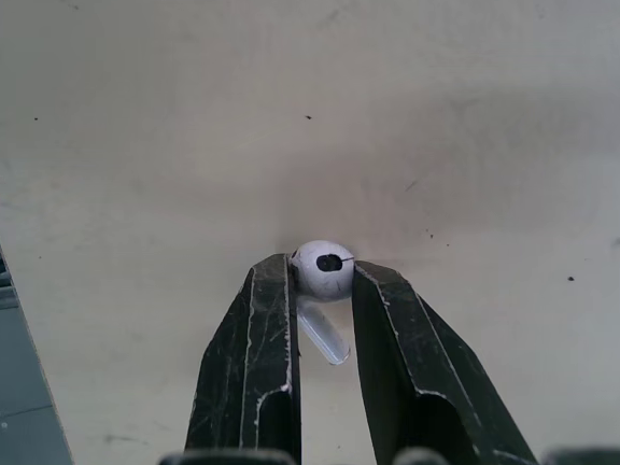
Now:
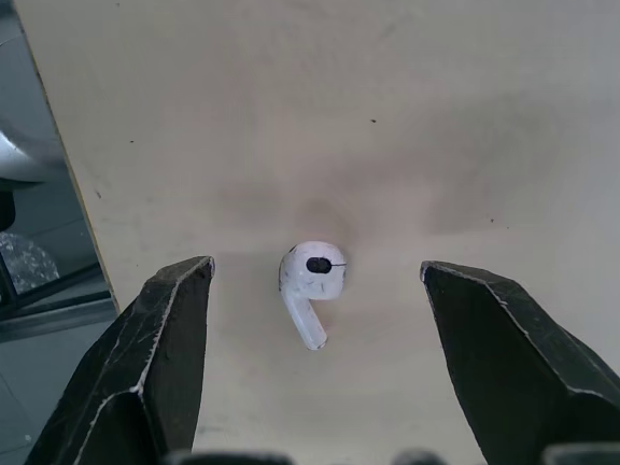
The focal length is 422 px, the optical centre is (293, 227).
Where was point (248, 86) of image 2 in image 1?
[170, 66]
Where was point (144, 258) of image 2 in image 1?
[50, 251]
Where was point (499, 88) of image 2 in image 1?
[450, 92]
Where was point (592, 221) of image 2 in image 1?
[540, 245]
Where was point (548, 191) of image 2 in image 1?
[496, 209]
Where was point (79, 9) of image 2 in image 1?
out of view
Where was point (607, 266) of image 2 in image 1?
[552, 294]
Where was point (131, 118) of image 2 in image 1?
[36, 92]
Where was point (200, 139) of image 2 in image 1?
[115, 122]
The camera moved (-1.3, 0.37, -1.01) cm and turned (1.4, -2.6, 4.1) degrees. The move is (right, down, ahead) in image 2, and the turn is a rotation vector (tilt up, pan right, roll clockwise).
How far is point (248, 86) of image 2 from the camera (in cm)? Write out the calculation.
In image 1: (170, 66)
Lens distortion: small
Without the rotation = (170, 66) rotated by (-1.4, 2.6, -4.1) degrees = (181, 88)
Disparity in x = 181 - 248 = -67 px
Pixels from centre = 181 - 293 = -112 px
Depth = (focal length * move right - pixels from centre * move ahead) / disparity = (422 * (-1.3) - (-112) * (-1.01)) / (-67) = (-548.6 - 113.12) / (-67) = -661.72 / (-67) = 9.9 cm
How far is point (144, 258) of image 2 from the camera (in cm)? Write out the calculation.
In image 1: (50, 251)
Lens distortion: small
Without the rotation = (50, 251) rotated by (-1.4, 2.6, -4.1) degrees = (77, 277)
Disparity in x = 77 - 144 = -67 px
Pixels from centre = 77 - 293 = -216 px
Depth = (focal length * move right - pixels from centre * move ahead) / disparity = (422 * (-1.3) - (-216) * (-1.01)) / (-67) = (-548.6 - 218.16) / (-67) = -766.76 / (-67) = 11.4 cm
